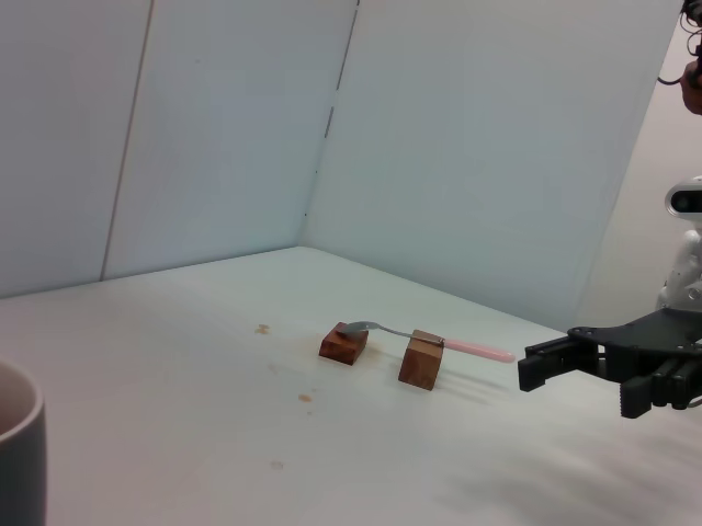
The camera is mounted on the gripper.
The point at column 550, row 32: more than 500 mm from the lens or not? True or false?

True

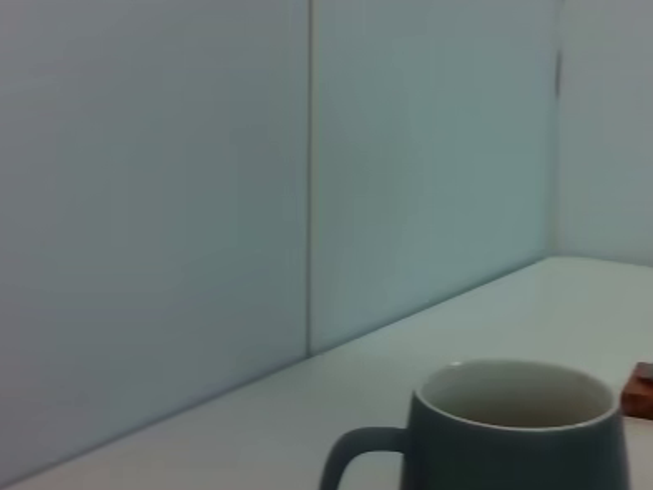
The point at column 584, row 130: more than 400 mm from the lens or not? True or false?

True

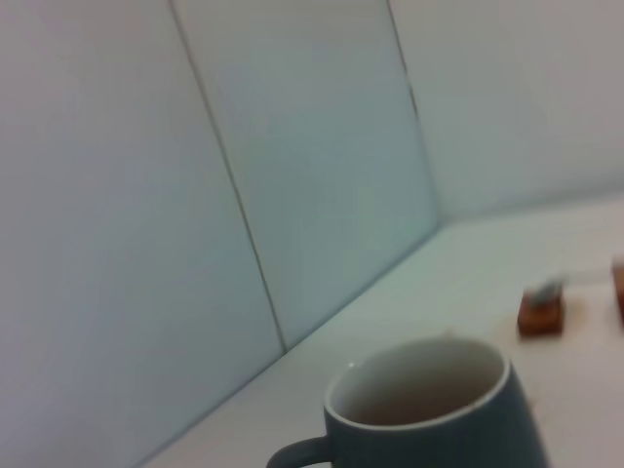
The point at column 190, row 137: more than 300 mm from the lens or not? True or false?

True

